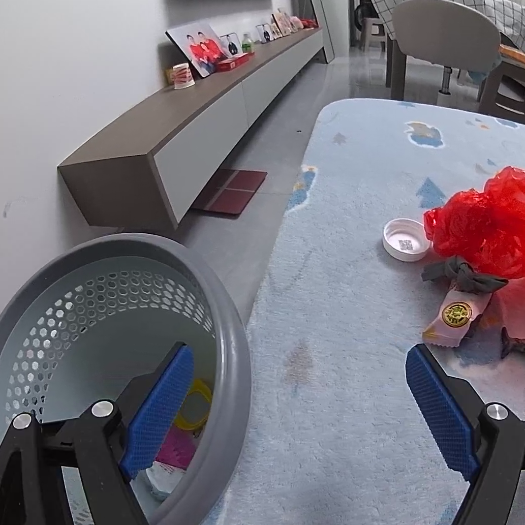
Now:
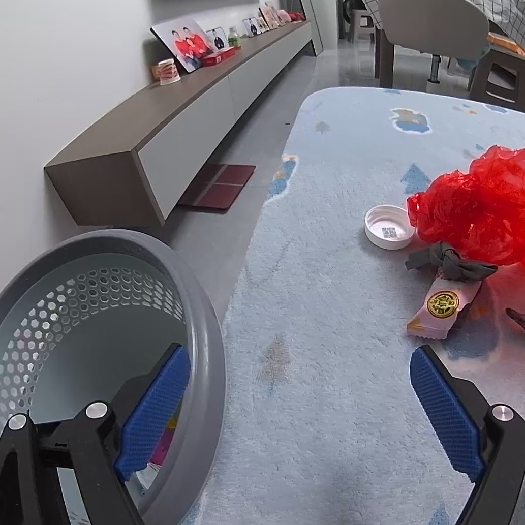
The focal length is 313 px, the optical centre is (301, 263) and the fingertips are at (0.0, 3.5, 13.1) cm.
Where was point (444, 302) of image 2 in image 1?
[458, 313]
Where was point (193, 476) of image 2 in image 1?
[219, 474]
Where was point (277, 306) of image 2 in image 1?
[300, 312]
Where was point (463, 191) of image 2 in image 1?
[478, 209]
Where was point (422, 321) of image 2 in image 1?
[437, 330]
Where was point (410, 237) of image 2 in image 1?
[425, 250]
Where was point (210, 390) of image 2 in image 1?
[237, 391]
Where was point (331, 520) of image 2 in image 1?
[349, 515]
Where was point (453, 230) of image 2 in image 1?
[467, 245]
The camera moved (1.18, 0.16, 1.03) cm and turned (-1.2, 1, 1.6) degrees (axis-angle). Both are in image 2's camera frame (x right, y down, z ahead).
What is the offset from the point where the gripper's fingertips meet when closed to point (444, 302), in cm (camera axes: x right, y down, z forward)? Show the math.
In image 1: (458, 313)
Lens distortion: too large to triangulate
Depth by eye ≈ 16.6 cm
Right of the camera ≈ 8.2 cm
Down from the camera ≈ 2.3 cm
Offset = (right, down, depth) − fingertips = (8.2, 2.3, 16.6) − (0.0, 3.5, 13.1) = (8.2, -1.2, 3.5) cm
Between the fingers? no
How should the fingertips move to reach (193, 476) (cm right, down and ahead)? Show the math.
In image 1: (219, 474)
Lens distortion: too large to triangulate
Depth by eye ≈ 11.9 cm
Right of the camera ≈ -5.2 cm
Down from the camera ≈ 10.3 cm
Offset = (right, down, depth) − fingertips = (-5.2, 10.3, 11.9) − (0.0, 3.5, 13.1) = (-5.2, 6.8, -1.2) cm
Between the fingers? no
